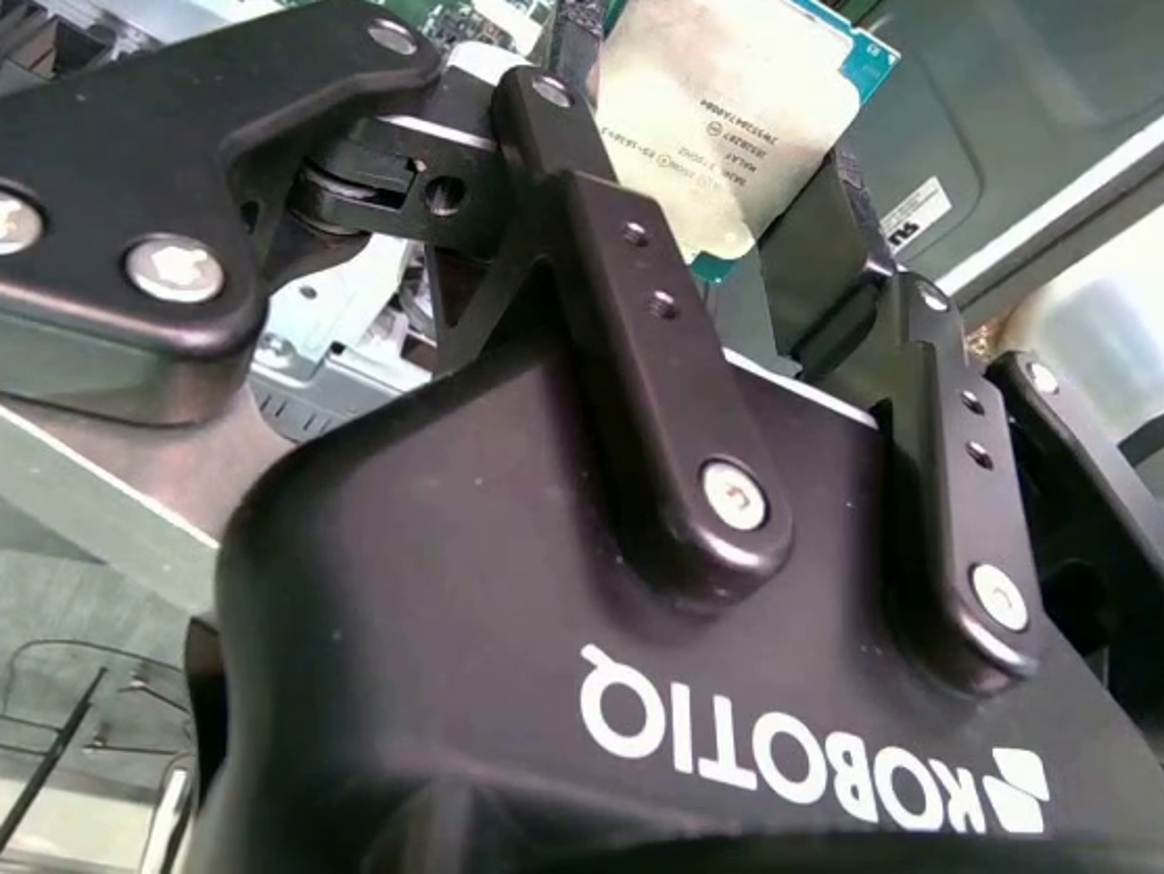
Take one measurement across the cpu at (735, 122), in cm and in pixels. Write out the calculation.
Real size: about 4.9 cm
Endpoints: (607, 42), (814, 171)
Size in pixels = sqrt((814 - 607)^2 + (171 - 42)^2) = 244 px
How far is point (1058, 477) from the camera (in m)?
0.121
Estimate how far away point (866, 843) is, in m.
0.063
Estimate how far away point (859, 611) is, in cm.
7.9
